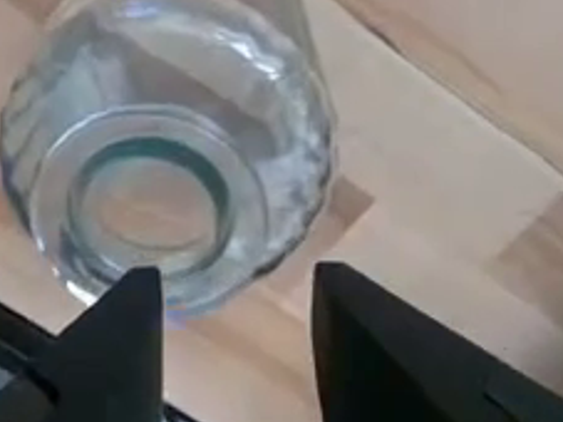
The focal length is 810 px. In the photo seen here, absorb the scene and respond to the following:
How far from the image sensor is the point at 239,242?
0.13 meters

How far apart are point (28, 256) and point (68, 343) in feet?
0.54

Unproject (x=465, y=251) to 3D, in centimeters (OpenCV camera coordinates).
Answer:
(5.1, 1.1, 23.7)

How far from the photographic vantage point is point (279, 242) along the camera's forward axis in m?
0.13

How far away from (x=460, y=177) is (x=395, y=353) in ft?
0.50

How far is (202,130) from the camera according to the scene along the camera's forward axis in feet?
0.40

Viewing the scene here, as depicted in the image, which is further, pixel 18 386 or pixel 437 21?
pixel 437 21

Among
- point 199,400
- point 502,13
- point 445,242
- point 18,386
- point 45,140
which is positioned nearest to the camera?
point 18,386

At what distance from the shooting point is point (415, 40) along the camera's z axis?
207mm

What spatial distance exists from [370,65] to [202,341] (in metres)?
0.10

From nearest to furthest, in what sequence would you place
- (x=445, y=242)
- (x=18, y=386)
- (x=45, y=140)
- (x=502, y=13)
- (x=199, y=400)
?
(x=18, y=386) → (x=45, y=140) → (x=502, y=13) → (x=445, y=242) → (x=199, y=400)

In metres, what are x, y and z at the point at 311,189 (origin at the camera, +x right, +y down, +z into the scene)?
(0.004, -0.004, 0.134)

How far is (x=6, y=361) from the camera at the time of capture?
25.2cm

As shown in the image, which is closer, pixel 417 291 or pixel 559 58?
pixel 559 58

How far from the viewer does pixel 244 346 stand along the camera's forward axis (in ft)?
0.83

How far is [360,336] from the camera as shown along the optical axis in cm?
8.6

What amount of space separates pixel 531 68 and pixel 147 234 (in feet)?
0.42

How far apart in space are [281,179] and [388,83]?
93 mm

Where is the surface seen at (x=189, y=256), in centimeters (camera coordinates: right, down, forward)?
(-1.5, 0.7, 12.6)

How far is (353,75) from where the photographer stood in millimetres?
211

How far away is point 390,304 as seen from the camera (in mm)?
95

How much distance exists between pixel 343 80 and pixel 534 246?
0.241 feet

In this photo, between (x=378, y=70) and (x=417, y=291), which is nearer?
(x=378, y=70)
